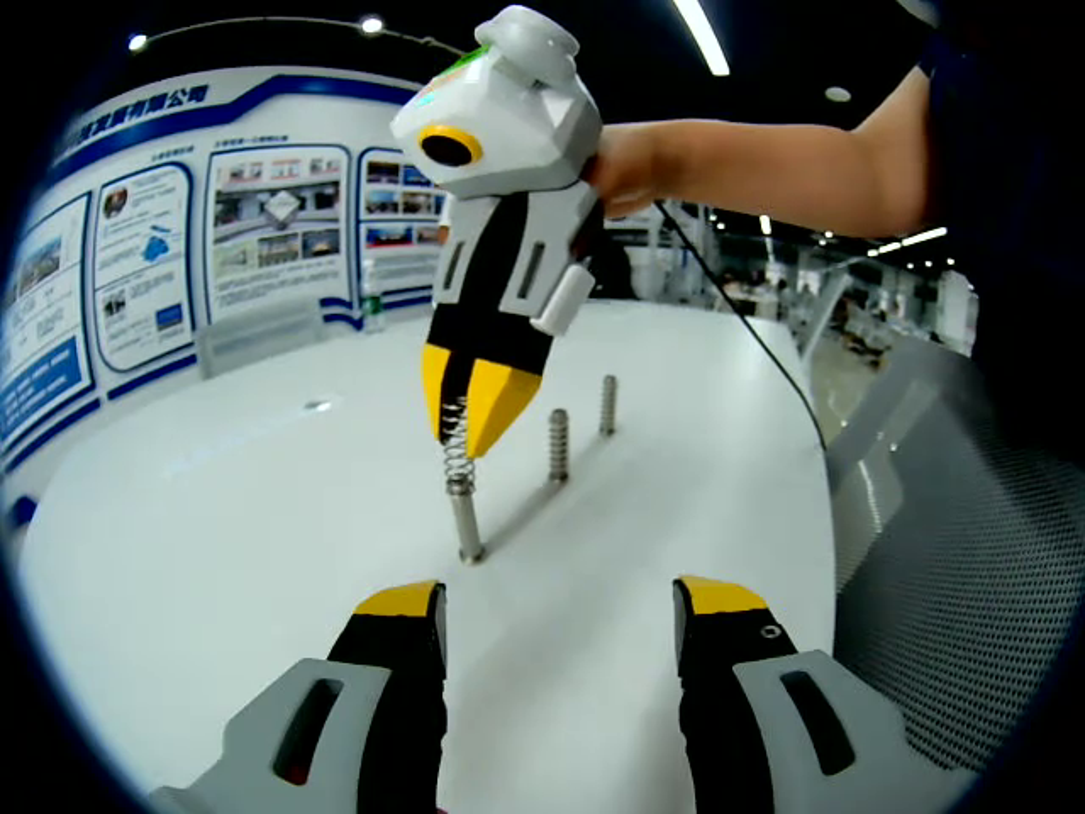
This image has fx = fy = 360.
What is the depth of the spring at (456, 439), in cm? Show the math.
True size ≈ 4.6 cm
Opposite edges: (454, 403), (461, 494)
Apparent size = sqrt((461 - 454)^2 + (494 - 403)^2) = 91 px
Distance = focal length * true size / apparent size = 360 * 4.6 / 91 = 18.2 cm
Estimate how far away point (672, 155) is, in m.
0.155
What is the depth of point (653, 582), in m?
0.184
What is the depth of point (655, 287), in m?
2.263
